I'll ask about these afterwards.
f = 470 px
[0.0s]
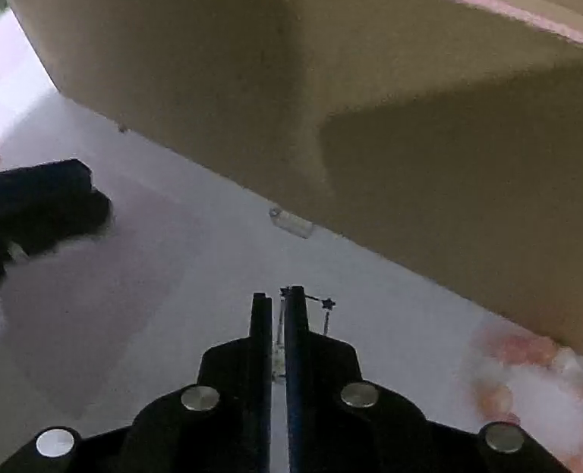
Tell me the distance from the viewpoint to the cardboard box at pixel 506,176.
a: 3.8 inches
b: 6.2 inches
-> a
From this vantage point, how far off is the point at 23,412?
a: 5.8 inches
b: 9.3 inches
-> a
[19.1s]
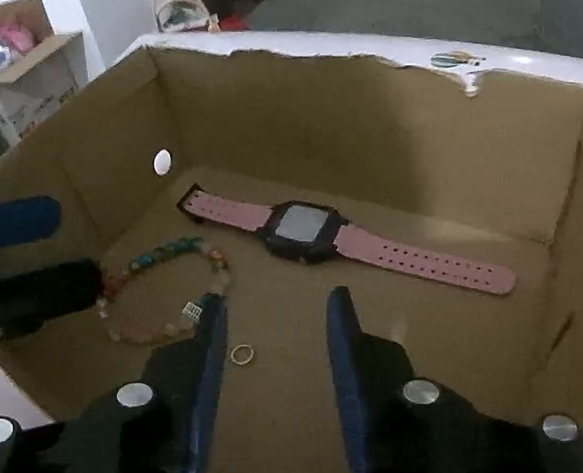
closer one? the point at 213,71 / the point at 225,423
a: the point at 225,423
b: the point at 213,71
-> a
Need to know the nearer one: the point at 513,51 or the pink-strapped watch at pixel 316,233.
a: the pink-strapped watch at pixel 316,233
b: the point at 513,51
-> a
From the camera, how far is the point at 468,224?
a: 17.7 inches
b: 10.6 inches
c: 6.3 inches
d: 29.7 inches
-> b
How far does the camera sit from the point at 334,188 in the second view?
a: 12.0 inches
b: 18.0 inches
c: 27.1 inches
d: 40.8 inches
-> a
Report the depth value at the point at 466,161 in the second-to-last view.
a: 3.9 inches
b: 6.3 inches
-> a
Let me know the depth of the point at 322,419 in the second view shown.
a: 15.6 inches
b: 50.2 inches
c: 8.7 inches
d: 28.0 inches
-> c
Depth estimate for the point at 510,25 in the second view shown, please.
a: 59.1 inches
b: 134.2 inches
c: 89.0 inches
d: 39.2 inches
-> a
